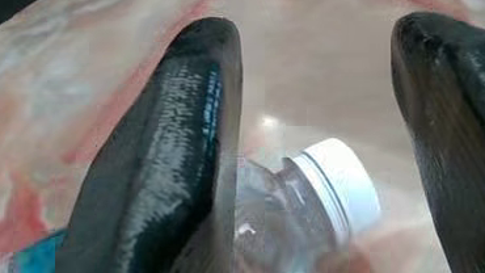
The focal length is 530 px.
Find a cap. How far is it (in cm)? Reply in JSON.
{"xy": [330, 166], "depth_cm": 14.8}
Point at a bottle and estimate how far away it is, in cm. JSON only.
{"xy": [304, 211], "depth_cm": 14.3}
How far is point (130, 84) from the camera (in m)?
0.28
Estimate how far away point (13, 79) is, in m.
0.31
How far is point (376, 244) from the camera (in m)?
0.17
